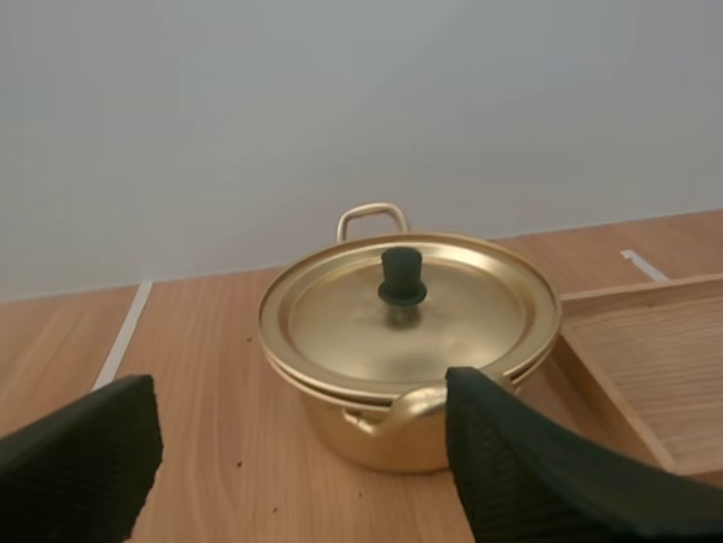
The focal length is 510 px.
Give me the depth of the spot at pixel (701, 415). Answer in a sentence. By my estimate, the spot at pixel (701, 415) is 28.4 cm from the camera.
In this image, which is closer: the spot at pixel (256, 364) or the pot at (410, 350)? Answer in a sentence. Of the spot at pixel (256, 364) and the pot at (410, 350), the shallower in depth is the pot at (410, 350).
Depth to the spot at pixel (144, 356), please. Answer in a sentence. Seen from the camera, the spot at pixel (144, 356) lies at a depth of 39.0 cm.
Please report the distance between the lens and the spot at pixel (299, 346). Answer in a sentence. From the lens, the spot at pixel (299, 346) is about 27.1 cm away.
what is distance of the spot at pixel (518, 240) to the camera
Answer in a sentence. The z-distance from the camera to the spot at pixel (518, 240) is 51.4 cm.
